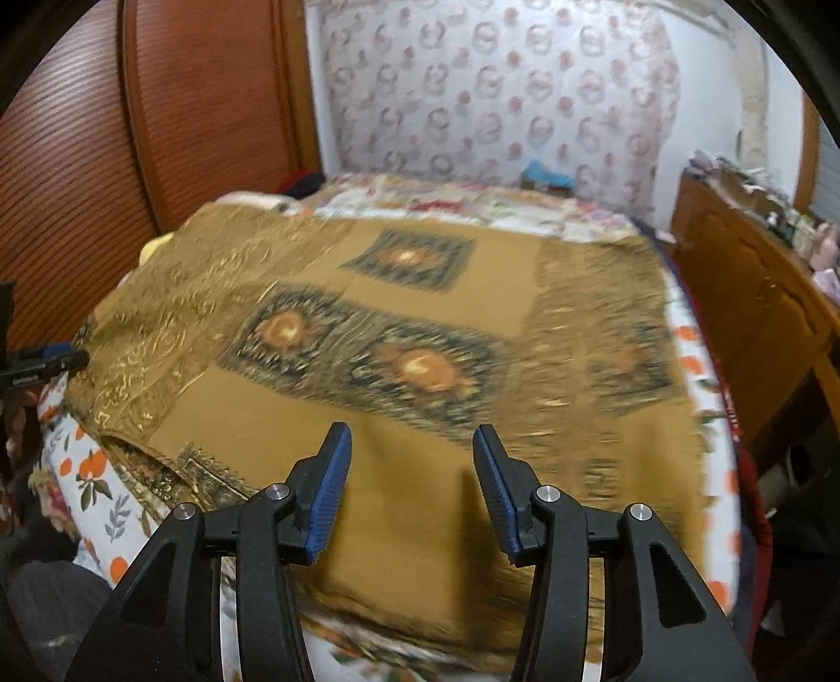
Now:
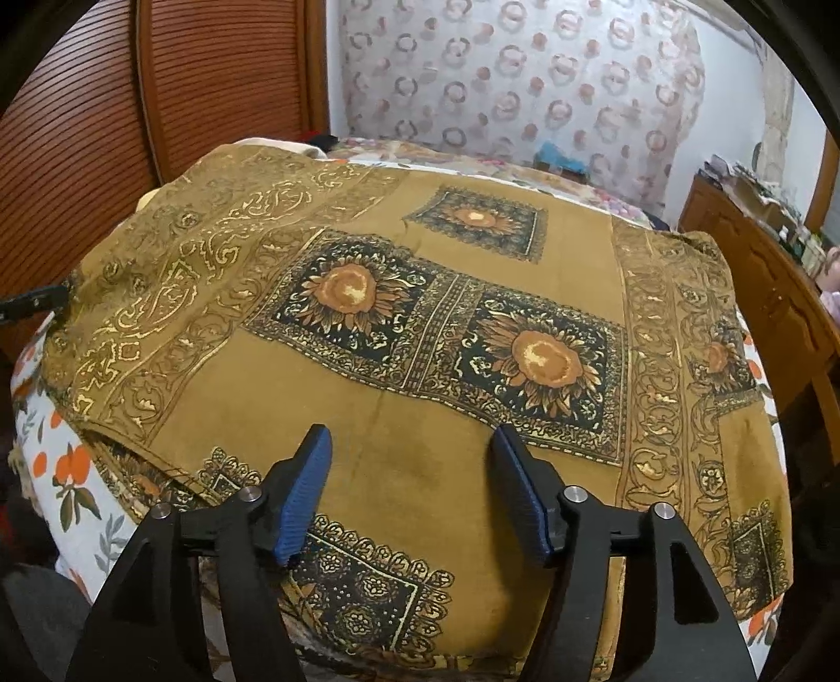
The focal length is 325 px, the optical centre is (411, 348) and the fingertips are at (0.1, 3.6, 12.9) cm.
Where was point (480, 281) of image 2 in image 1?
[390, 314]
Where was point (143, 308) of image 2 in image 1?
[146, 348]
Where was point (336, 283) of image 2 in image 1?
[277, 325]
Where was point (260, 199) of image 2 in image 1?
[234, 256]
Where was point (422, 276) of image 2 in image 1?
[342, 314]
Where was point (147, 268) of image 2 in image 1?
[148, 317]
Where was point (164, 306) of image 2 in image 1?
[161, 347]
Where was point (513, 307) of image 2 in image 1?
[411, 332]
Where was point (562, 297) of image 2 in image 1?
[462, 319]
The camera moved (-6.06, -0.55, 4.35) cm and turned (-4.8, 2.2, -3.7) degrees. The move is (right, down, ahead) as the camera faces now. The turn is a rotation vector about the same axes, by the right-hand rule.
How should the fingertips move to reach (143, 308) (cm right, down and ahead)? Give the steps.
Same point in image 1: (146, 348)
Lens distortion: too large to triangulate
Depth by eye ≈ 15.7 cm
Right of the camera ≈ -17.5 cm
Down from the camera ≈ -2.6 cm
From the fingertips = (right, down, depth) - fingertips = (-17.5, -2.6, 15.7) - (0.1, 3.6, 12.9) = (-17.6, -6.2, 2.8) cm
Between the fingers? no
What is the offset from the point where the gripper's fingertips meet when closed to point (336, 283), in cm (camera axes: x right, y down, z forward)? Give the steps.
Same point in image 1: (277, 325)
Lens distortion: too large to triangulate
Depth by eye ≈ 16.7 cm
Right of the camera ≈ -4.0 cm
Down from the camera ≈ -3.5 cm
From the fingertips = (right, down, depth) - fingertips = (-4.0, -3.5, 16.7) - (0.1, 3.6, 12.9) = (-4.1, -7.1, 3.8) cm
Between the fingers? no
